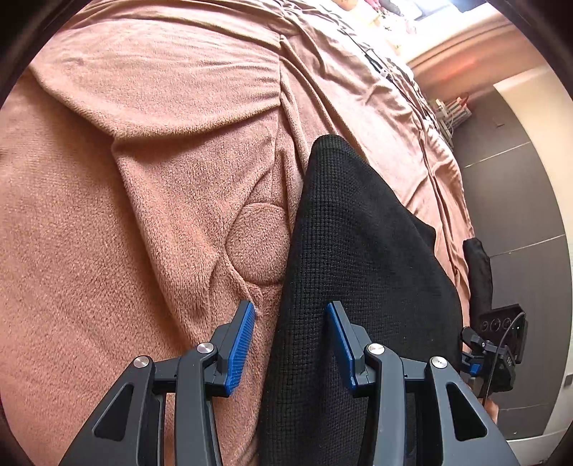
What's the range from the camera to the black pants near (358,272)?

The camera is 13.7 centimetres from the black pants near (358,272).

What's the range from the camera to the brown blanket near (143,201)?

The camera is 8.8 centimetres from the brown blanket near (143,201).

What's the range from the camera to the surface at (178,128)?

The camera is 10.4 centimetres from the surface at (178,128).

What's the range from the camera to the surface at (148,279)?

The camera is 9.1 centimetres from the surface at (148,279).

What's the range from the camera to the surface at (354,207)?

The camera is 14.5 centimetres from the surface at (354,207).

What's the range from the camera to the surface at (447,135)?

The camera is 117.9 centimetres from the surface at (447,135).

